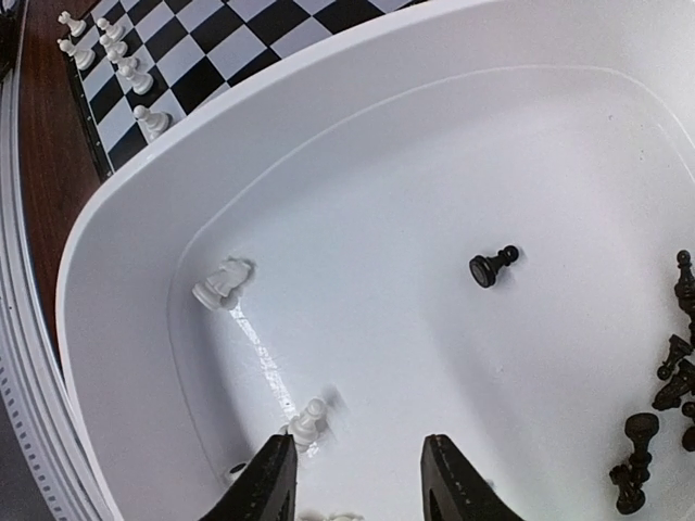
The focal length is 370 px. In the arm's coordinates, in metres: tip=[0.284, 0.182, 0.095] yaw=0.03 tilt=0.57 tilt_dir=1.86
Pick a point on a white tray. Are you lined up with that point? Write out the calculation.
White tray: pixel (130, 195)
Going straight down, the gripper lands at: (386, 391)
Error right in the picture ~ -0.093 m
Error up in the picture ~ 0.086 m
Picture right, in the arm's axes = (cos(yaw), sin(yaw)) = (cos(0.03), sin(0.03)) = (1.000, 0.030)
Picture up, in the arm's axes = (-sin(yaw), cos(yaw)) = (-0.030, 1.000)
Move = error right * picture right + error up * picture up = -0.093 * (1.000, 0.030) + 0.086 * (-0.030, 1.000) = (-0.096, 0.083) m
New position = tip + move = (0.284, 0.182) + (-0.096, 0.083) = (0.188, 0.265) m
Length of the move = sqrt((-0.096)**2 + 0.083**2) = 0.127 m
Lined up (within 0.02 m)? 0.127 >= 0.02, so no
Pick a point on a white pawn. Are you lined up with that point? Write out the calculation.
White pawn: pixel (307, 418)
Going straight down, the gripper lands at: (386, 391)
Error right in the picture ~ -0.037 m
Error up in the picture ~ -0.013 m
Picture right, in the arm's axes = (cos(yaw), sin(yaw)) = (cos(0.03), sin(0.03)) = (1.000, 0.030)
Picture up, in the arm's axes = (-sin(yaw), cos(yaw)) = (-0.030, 1.000)
Move = error right * picture right + error up * picture up = -0.037 * (1.000, 0.030) + (-0.013) * (-0.030, 1.000) = (-0.037, -0.014) m
New position = tip + move = (0.284, 0.182) + (-0.037, -0.014) = (0.247, 0.168) m
Length of the move = sqrt((-0.037)**2 + (-0.014)**2) = 0.040 m
Lined up (within 0.02 m)? 0.040 >= 0.02, so no
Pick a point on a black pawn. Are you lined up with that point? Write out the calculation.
Black pawn: pixel (491, 266)
Going straight down, the gripper lands at: (386, 391)
Error right in the picture ~ 0.051 m
Error up in the picture ~ 0.059 m
Picture right, in the arm's axes = (cos(yaw), sin(yaw)) = (cos(0.03), sin(0.03)) = (1.000, 0.030)
Picture up, in the arm's axes = (-sin(yaw), cos(yaw)) = (-0.030, 1.000)
Move = error right * picture right + error up * picture up = 0.051 * (1.000, 0.030) + 0.059 * (-0.030, 1.000) = (0.049, 0.061) m
New position = tip + move = (0.284, 0.182) + (0.049, 0.061) = (0.333, 0.243) m
Length of the move = sqrt(0.049**2 + 0.061**2) = 0.078 m
Lined up (within 0.02 m)? 0.078 >= 0.02, so no
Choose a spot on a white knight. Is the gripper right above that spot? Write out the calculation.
White knight: pixel (223, 280)
Going straight down, the gripper lands at: (386, 391)
Error right in the picture ~ -0.082 m
Error up in the picture ~ 0.056 m
Picture right, in the arm's axes = (cos(yaw), sin(yaw)) = (cos(0.03), sin(0.03)) = (1.000, 0.030)
Picture up, in the arm's axes = (-sin(yaw), cos(yaw)) = (-0.030, 1.000)
Move = error right * picture right + error up * picture up = -0.082 * (1.000, 0.030) + 0.056 * (-0.030, 1.000) = (-0.084, 0.054) m
New position = tip + move = (0.284, 0.182) + (-0.084, 0.054) = (0.200, 0.236) m
Length of the move = sqrt((-0.084)**2 + 0.054**2) = 0.100 m
Lined up (within 0.02 m)? 0.100 >= 0.02, so no
